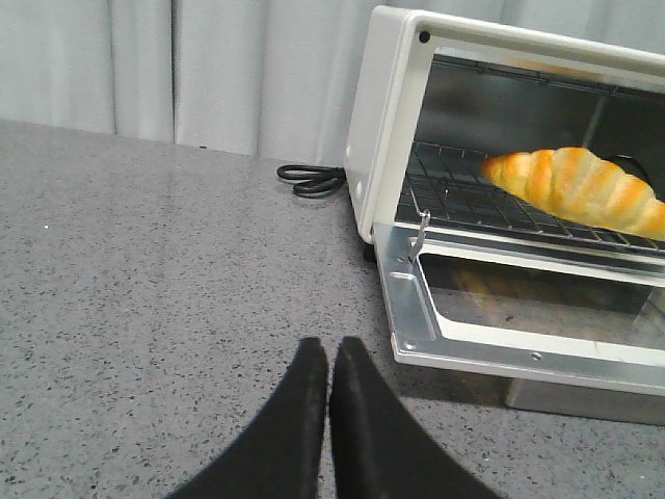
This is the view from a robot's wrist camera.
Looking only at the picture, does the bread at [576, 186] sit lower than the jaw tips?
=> No
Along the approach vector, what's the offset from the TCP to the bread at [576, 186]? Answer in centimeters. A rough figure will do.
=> About 27 cm
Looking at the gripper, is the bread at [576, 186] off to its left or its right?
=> Right
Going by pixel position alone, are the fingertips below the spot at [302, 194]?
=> Yes
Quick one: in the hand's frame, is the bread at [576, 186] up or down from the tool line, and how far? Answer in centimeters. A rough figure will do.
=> 3 cm down
